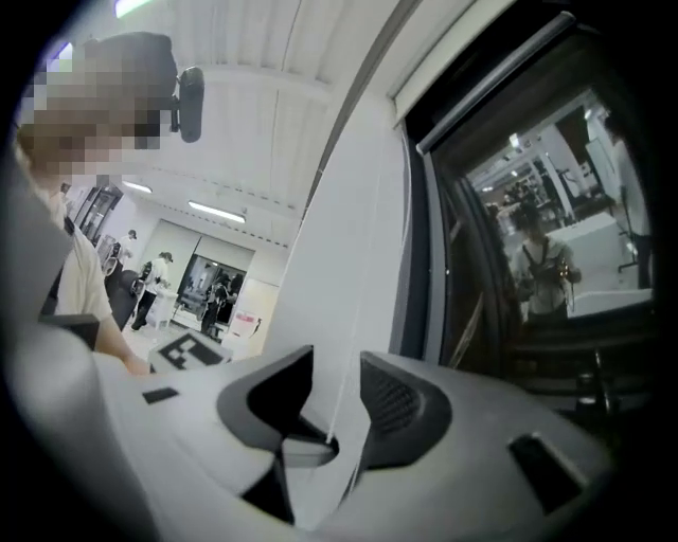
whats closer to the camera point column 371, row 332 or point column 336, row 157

point column 371, row 332

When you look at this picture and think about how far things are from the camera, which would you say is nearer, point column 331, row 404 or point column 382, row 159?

point column 331, row 404

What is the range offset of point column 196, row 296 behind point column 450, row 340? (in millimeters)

2868 millimetres

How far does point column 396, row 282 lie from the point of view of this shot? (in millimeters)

328 millimetres

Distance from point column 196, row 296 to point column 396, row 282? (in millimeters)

4598 millimetres

